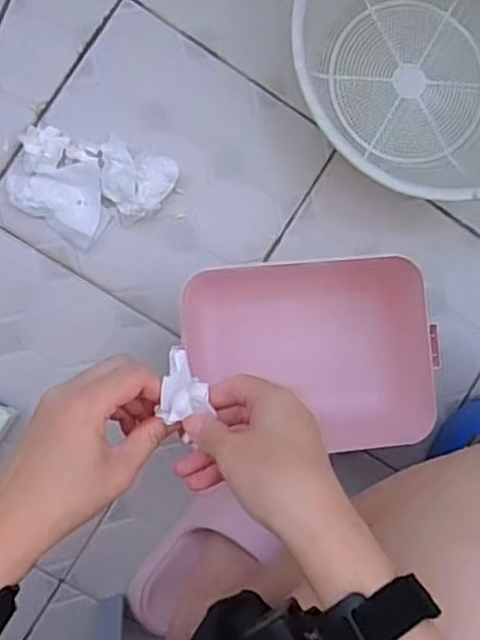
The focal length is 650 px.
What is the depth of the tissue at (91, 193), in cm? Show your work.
Edge pixels: (20, 138), (173, 192)
Actual size ≈ 17.9 cm
Size in the image = √((173 - 20)² + (192 - 138)²) = 162 px
Depth = focal length × actual size / size in the image = 650 × 17.9 / 162 = 71.8 cm
